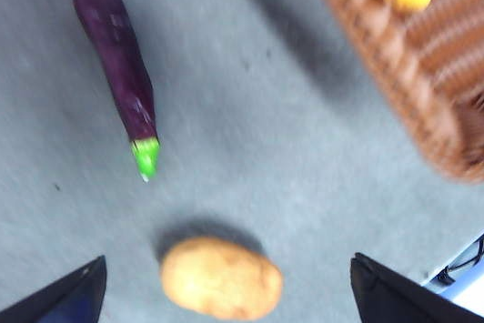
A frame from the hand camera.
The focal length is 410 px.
**Question:** To open up space between the gripper and the eggplant seen at (x=98, y=3), which way should the gripper move sideways?
a) right
b) left
**Answer:** a

**Question:** To be placed on the eggplant seen at (x=98, y=3), does the wicker basket seen at (x=439, y=61) have to go down or up in the frame?
a) down
b) up
**Answer:** b

**Question:** Judging by the photo, is the potato seen at (x=211, y=276) more to the left or more to the right than the eggplant seen at (x=98, y=3)?
a) right
b) left
**Answer:** a

**Question:** To bring the potato seen at (x=211, y=276) to the wicker basket seen at (x=439, y=61), is the motion to the right or to the left in the image?
a) left
b) right
**Answer:** b

**Question:** Moving the gripper 100 millimeters ahead, are its fingertips carried past the wicker basket seen at (x=439, y=61)?
a) No
b) Yes
**Answer:** a

**Question:** Assuming the potato seen at (x=211, y=276) stays put, should the eggplant seen at (x=98, y=3) be carried down or up in the picture to reach it?
a) down
b) up
**Answer:** a

